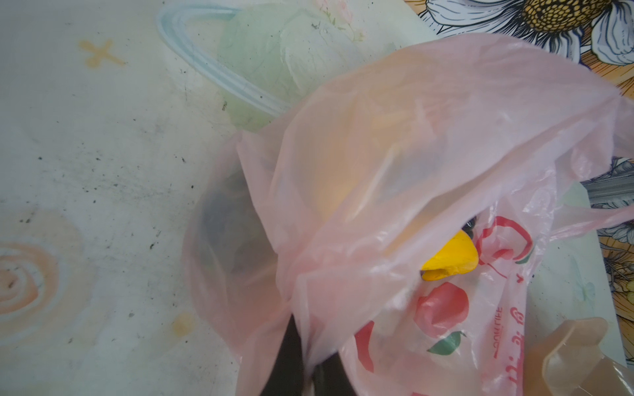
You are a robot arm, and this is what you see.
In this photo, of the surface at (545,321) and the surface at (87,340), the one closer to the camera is the surface at (87,340).
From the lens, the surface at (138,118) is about 6 inches away.
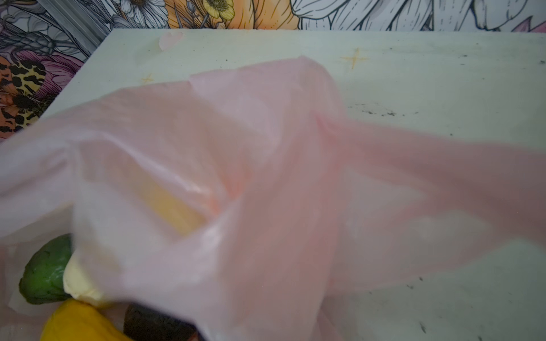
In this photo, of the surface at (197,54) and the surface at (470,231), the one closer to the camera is the surface at (470,231).
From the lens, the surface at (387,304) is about 6 inches away.
